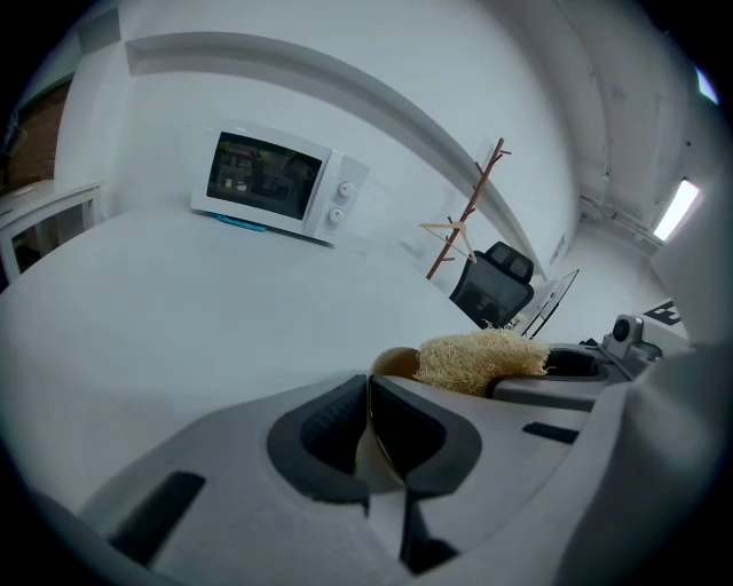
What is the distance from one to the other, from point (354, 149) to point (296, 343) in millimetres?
951

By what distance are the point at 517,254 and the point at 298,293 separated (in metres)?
1.331

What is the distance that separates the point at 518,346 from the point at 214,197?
1.928 ft

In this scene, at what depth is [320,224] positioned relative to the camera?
44.5 cm

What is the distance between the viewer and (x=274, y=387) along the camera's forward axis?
13.0cm

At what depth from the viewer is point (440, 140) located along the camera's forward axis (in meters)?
0.761

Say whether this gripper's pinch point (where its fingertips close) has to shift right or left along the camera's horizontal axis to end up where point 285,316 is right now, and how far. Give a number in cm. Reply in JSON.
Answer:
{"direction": "left", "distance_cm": 11.0}

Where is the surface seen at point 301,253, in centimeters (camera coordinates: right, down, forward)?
(-14.9, -9.0, 38.6)

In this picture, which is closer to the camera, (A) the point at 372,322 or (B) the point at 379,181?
(A) the point at 372,322

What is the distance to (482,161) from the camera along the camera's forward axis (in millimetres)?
823

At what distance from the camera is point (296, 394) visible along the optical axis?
0.452 feet

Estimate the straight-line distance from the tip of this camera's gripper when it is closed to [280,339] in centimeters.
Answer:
12.2

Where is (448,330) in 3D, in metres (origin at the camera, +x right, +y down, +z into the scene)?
(0.190, 0.088, 0.370)

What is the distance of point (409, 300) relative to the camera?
41.9cm

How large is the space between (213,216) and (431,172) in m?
1.131

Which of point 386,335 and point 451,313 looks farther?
point 451,313

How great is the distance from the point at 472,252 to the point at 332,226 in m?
0.937

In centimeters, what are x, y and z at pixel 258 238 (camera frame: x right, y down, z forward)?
(-24.8, -12.4, 35.5)

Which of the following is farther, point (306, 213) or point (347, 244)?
point (347, 244)

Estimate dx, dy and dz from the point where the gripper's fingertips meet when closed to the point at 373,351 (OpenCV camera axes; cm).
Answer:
(0.3, 2.6, 11.2)

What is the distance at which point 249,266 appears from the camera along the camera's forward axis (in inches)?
10.16

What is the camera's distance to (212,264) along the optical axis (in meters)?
0.216

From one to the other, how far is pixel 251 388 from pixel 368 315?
20.2 cm

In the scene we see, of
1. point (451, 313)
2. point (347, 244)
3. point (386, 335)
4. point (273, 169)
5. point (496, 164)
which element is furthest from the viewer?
point (496, 164)

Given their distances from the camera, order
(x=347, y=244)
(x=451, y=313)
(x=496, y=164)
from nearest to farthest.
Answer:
(x=451, y=313) < (x=347, y=244) < (x=496, y=164)

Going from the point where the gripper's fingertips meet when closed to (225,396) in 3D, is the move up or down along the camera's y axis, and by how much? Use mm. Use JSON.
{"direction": "down", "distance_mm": 29}

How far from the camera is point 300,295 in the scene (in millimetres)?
256
